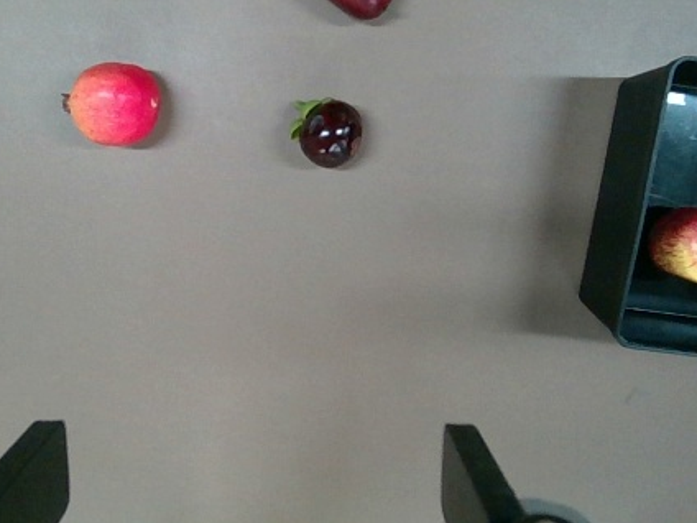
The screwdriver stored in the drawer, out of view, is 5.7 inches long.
Query: What distance separates the box at 622,211 from the camera? A rough figure will do.
Result: 57 centimeters
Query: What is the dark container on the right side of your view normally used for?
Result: Holding or storing things
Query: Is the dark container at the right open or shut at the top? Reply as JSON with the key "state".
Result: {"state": "open"}
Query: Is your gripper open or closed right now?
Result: Your gripper is open, with its two fingers spread wide apart.
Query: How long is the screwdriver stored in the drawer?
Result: 5.7 inches
Query: Figure out whether the spot at 22,96 or the table at 253,481 is nearer the camera.
Result: the spot at 22,96
Query: How far does the spot at 510,428 lie from the point of view of this shot? A rough figure will do.
Result: 68 centimeters
